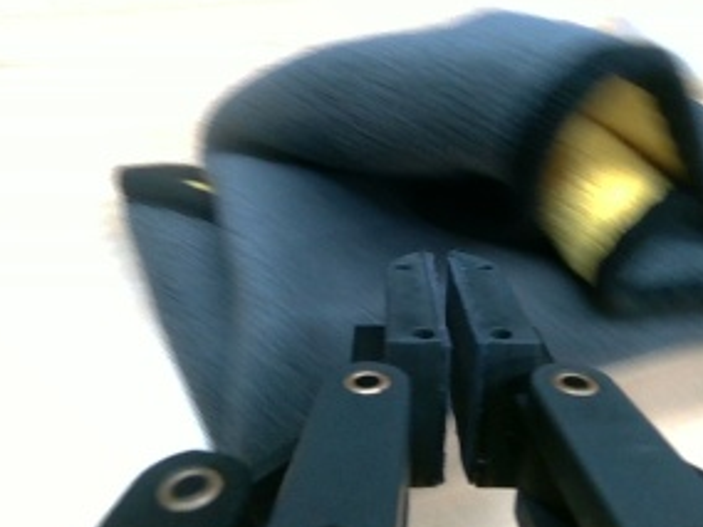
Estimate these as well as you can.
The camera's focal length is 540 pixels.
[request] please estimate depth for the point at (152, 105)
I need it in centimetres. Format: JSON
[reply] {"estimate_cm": 23.3}
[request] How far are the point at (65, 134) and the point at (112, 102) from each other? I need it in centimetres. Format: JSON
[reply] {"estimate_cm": 2.5}
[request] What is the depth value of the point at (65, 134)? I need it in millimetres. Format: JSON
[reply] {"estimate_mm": 218}
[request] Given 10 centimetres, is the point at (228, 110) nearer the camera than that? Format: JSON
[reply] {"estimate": false}
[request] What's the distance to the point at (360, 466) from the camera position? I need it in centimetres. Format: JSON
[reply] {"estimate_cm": 5.6}
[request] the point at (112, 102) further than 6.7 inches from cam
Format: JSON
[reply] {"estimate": true}
